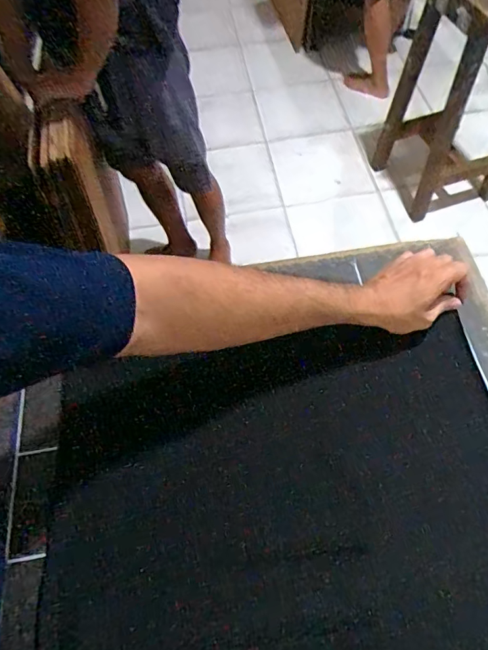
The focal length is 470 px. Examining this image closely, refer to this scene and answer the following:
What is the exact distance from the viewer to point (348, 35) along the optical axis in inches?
94.76

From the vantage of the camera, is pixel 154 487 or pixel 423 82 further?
pixel 423 82

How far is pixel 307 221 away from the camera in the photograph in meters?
1.980

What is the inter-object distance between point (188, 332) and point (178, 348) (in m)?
0.018

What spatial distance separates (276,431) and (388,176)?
178.5cm

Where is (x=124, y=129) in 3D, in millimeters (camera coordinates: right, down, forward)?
(-304, -504, 1234)

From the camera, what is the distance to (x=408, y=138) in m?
1.846

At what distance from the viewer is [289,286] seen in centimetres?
44.2

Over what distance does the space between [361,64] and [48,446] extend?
2575 millimetres

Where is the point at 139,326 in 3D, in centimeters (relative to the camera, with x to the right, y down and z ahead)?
(-8.2, 0.1, 38.2)

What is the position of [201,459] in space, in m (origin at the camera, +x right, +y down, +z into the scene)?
(-0.043, 0.140, 0.500)

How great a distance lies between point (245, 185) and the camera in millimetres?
1991

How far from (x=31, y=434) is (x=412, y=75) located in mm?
1749

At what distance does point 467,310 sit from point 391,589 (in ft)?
1.010

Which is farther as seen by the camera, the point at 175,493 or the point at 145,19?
the point at 145,19

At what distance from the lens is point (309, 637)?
44.4cm

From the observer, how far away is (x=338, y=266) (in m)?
0.584

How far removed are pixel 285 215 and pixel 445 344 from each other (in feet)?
5.018

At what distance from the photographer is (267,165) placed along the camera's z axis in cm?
203.9

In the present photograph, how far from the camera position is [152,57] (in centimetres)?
103.9

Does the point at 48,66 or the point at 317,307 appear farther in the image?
the point at 48,66

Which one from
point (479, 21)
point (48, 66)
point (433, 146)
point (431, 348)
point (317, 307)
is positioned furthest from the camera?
point (433, 146)

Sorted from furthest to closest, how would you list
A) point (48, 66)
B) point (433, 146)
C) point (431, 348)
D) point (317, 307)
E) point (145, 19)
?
point (433, 146)
point (48, 66)
point (145, 19)
point (431, 348)
point (317, 307)
